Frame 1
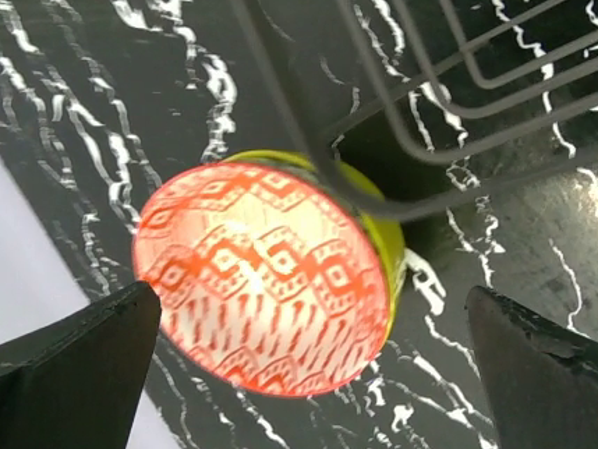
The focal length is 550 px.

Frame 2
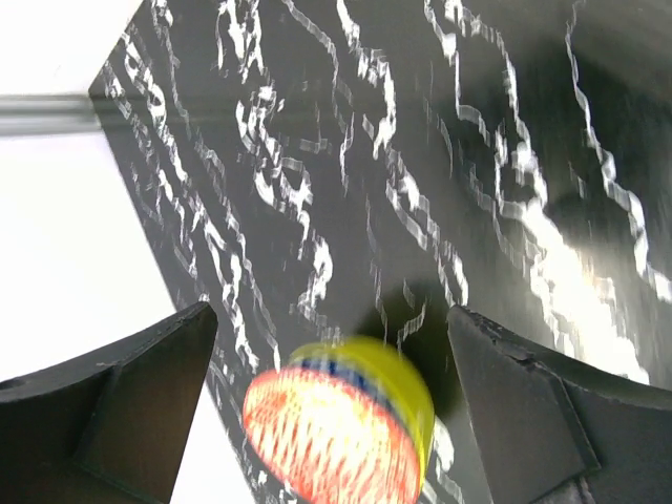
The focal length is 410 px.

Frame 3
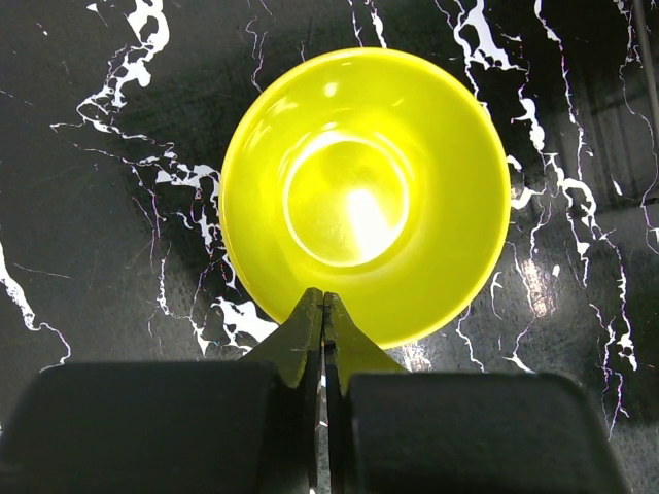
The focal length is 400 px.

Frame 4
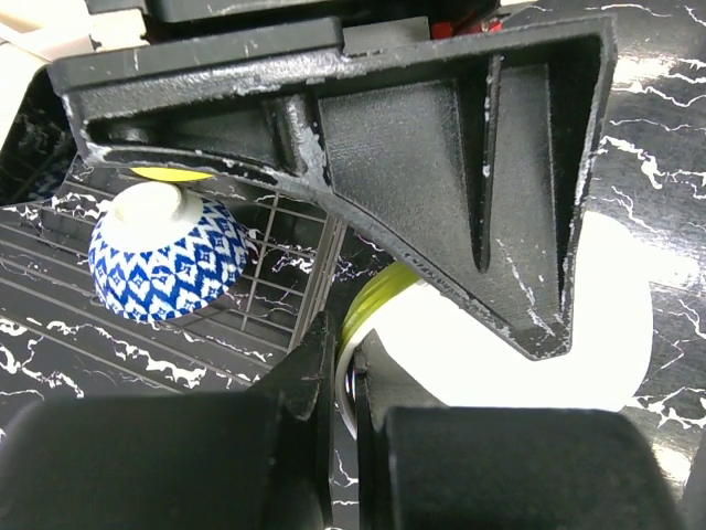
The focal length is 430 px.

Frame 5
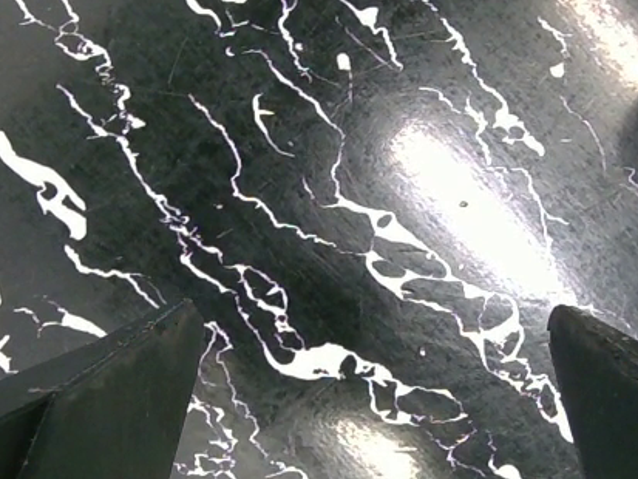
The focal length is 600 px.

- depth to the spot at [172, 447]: 13.2 cm
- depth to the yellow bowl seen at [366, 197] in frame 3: 19.2 cm
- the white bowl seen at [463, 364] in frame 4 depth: 13.1 cm
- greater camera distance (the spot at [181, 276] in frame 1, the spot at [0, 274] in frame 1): The spot at [0, 274] in frame 1
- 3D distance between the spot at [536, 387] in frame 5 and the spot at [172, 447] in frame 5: 17.5 cm
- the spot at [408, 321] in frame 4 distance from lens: 12.3 cm
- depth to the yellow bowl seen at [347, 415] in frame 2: 21.8 cm
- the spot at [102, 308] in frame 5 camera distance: 24.6 cm
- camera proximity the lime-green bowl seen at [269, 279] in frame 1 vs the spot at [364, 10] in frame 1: The spot at [364, 10] in frame 1
